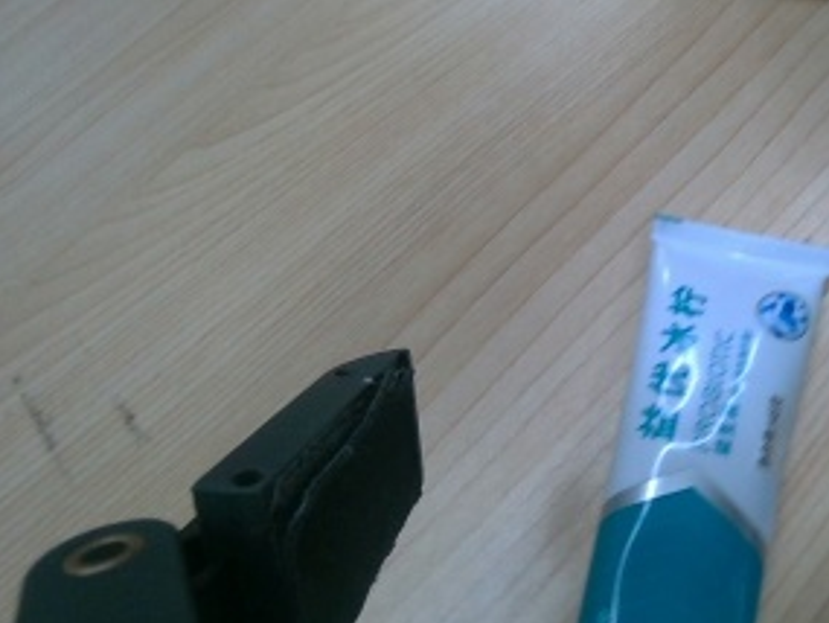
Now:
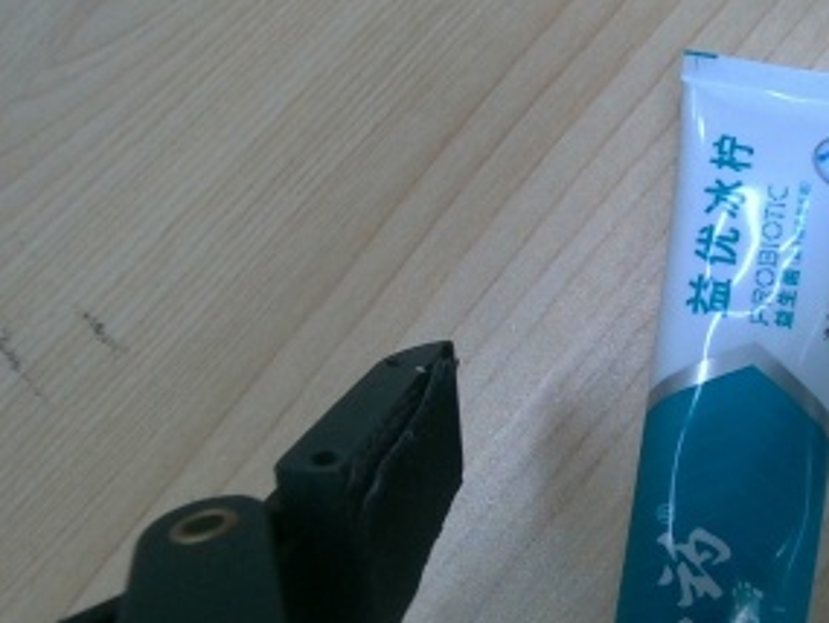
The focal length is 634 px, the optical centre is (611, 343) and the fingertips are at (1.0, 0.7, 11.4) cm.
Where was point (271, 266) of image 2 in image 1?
[288, 373]
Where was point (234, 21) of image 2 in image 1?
[289, 169]
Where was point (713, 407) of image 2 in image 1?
[657, 522]
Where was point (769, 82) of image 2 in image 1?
[724, 244]
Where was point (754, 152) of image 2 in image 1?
[707, 302]
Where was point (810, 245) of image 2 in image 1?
[749, 384]
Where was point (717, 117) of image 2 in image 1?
[678, 270]
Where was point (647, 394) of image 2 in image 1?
[601, 506]
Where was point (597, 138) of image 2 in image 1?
[579, 281]
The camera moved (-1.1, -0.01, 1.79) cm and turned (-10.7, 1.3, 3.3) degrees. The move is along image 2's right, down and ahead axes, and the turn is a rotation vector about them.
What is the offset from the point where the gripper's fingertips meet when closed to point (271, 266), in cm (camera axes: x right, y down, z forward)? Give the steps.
Match in image 1: (288, 373)
Lens distortion: small
With the camera's turn undone = (288, 373) rotated by (10.7, -1.3, -3.3) degrees = (267, 273)
Disparity in y = 273 - 266 = 7 px, too small to triangulate
Estimated depth ≈ 15.1 cm
Right of the camera = (x - centre x) · depth / focal length = (271 - 611) · 15.1 / 634 = -8.1 cm
Down from the camera = (y - centre y) · depth / focal length = (266 - 343) · 15.1 / 634 = -1.8 cm
Offset = (right, down, depth) - fingertips = (-8.1, -1.8, 15.1) - (1.0, 0.7, 11.4) = (-9.1, -2.5, 3.7) cm
Between the fingers? no
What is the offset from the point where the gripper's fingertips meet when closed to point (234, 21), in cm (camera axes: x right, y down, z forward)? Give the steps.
Match in image 1: (289, 169)
Lens distortion: small
With the camera's turn undone = (289, 169) rotated by (10.7, -1.3, -3.3) degrees = (233, 52)
Disparity in y = 52 - 21 = 31 px
Pixels from centre = 52 - 343 = -291 px
Depth = (focal length · move down - pixels from centre · move ahead) / disparity = (634 · (-0.01) - (-291) · 1.79) / 31 = (-6.34 - (-520.89)) / 31 = 514.55 / 31 = 16.6 cm
Right of the camera = (x - centre x) · depth / focal length = (234 - 611) · 16.6 / 634 = -9.9 cm
Down from the camera = (y - centre y) · depth / focal length = (21 - 343) · 16.6 / 634 = -8.4 cm
Offset = (right, down, depth) - fingertips = (-9.9, -8.4, 16.6) - (1.0, 0.7, 11.4) = (-10.9, -9.1, 5.2) cm
Between the fingers? no
